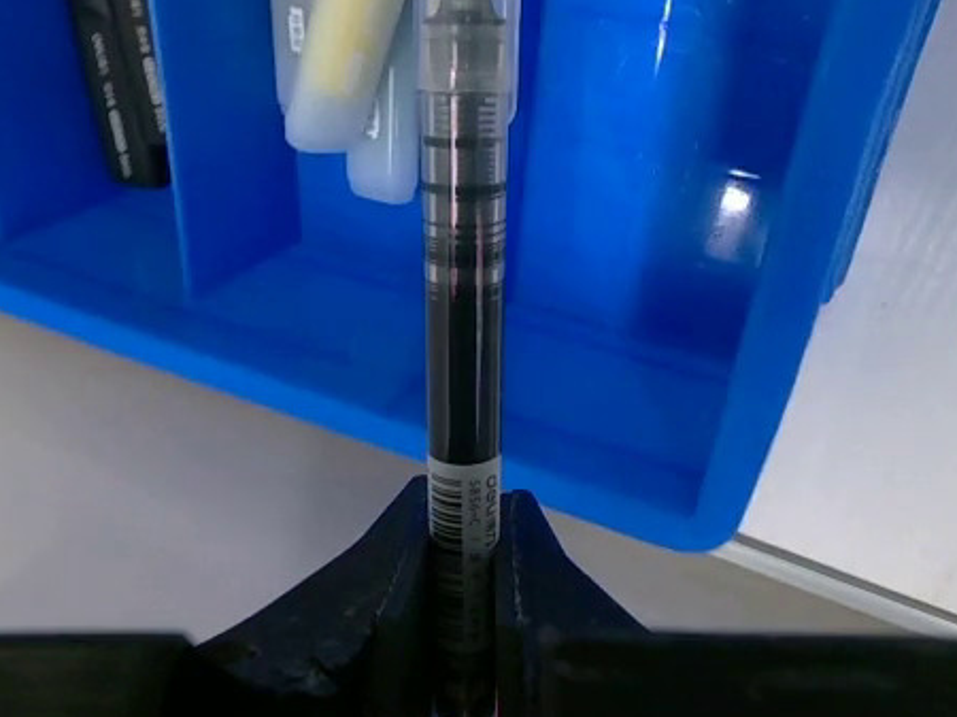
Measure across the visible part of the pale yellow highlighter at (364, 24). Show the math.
Physical size ≈ 2.2 cm
Edge pixels: (312, 12), (395, 31)
Size in pixels = √((395 - 312)² + (31 - 12)²) = 85 px
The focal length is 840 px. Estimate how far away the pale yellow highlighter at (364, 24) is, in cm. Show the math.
Distance from the camera = focal length · physical size / size in pixels = 840 · 2.2 / 85 = 21.7 cm
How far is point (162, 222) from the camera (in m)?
0.295
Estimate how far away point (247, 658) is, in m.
0.072
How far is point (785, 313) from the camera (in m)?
0.160
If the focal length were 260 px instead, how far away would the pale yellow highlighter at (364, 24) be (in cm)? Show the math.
Distance from the camera = focal length · physical size / size in pixels = 260 · 2.2 / 85 = 6.7 cm
